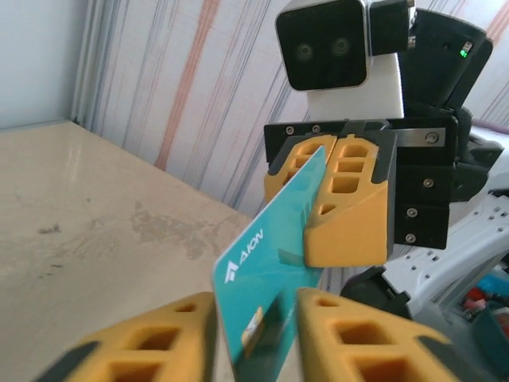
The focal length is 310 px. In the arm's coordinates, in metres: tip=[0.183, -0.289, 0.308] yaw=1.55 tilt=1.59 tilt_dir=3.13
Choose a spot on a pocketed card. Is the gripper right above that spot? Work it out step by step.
Pocketed card: pixel (258, 274)
Where the gripper would land: (253, 302)
Error right in the image ≈ -0.005 m
Error up in the image ≈ -0.006 m (measured in the arm's xy plane; from this camera angle, the point appears above the landing spot)
Image right, in the arm's axes = (cos(yaw), sin(yaw)) = (cos(1.55), sin(1.55)) = (0.021, 1.000)
Image up, in the arm's axes = (-sin(yaw), cos(yaw)) = (-1.000, 0.021)
Move = error right × image right + error up × image up = -0.005 × (0.021, 1.000) + (-0.006) × (-1.000, 0.021) = (0.006, -0.005) m
New position = tip + move = (0.183, -0.289) + (0.006, -0.005) = (0.189, -0.294) m
Distance to move = √(0.006² + (-0.005)²) = 0.008 m
Lined up (within 0.02 m)? 0.008 < 0.02, so yes
